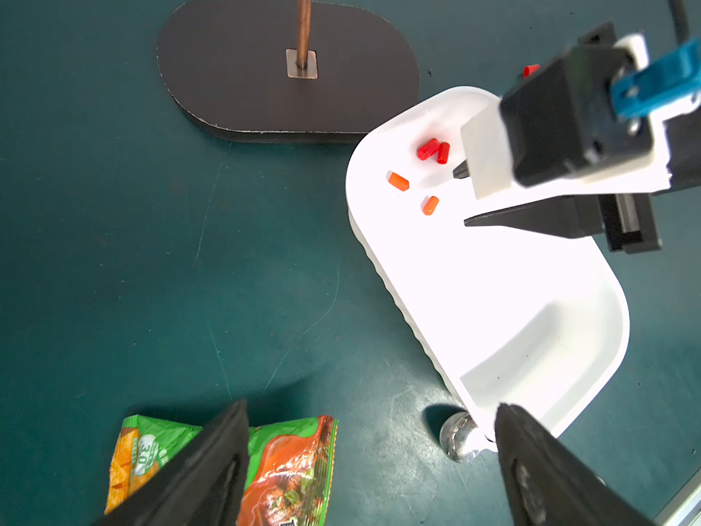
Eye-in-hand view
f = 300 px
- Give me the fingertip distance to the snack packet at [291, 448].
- 5.0 inches
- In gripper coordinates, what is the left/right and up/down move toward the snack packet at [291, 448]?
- 2.1 inches to the left and 4.0 inches down
